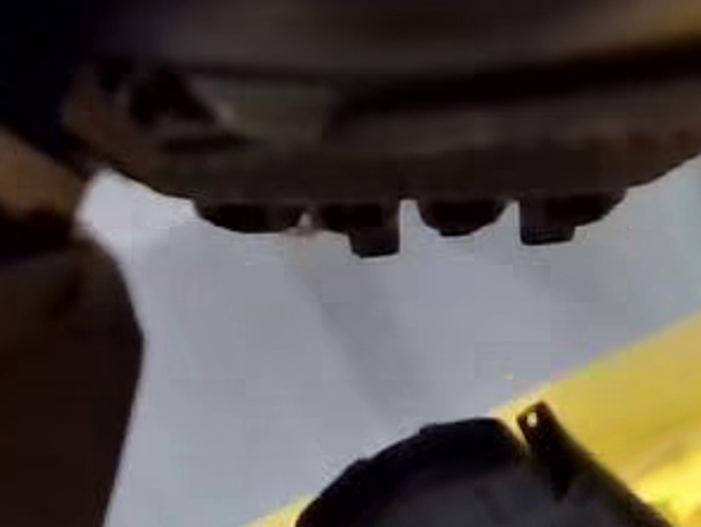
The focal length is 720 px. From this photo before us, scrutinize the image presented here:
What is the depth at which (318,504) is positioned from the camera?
33.2 cm

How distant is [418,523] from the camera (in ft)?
0.94

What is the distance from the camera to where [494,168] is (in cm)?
6.9

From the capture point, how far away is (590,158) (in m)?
0.07

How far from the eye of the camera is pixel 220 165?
0.221 feet

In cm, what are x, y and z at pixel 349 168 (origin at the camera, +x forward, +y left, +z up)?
(6.9, 0.0, 0.8)

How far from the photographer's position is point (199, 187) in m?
0.07

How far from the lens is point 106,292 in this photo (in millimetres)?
64

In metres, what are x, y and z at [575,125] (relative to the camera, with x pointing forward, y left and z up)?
(0.061, -0.018, 0.011)

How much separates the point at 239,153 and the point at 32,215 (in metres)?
0.02

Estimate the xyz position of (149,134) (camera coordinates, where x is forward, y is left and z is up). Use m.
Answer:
(0.062, 0.017, 0.010)

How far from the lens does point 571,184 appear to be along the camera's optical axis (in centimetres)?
7.5

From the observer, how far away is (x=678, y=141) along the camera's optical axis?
0.07m

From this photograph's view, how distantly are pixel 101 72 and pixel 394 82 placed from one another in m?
0.02

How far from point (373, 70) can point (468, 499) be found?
26.2cm
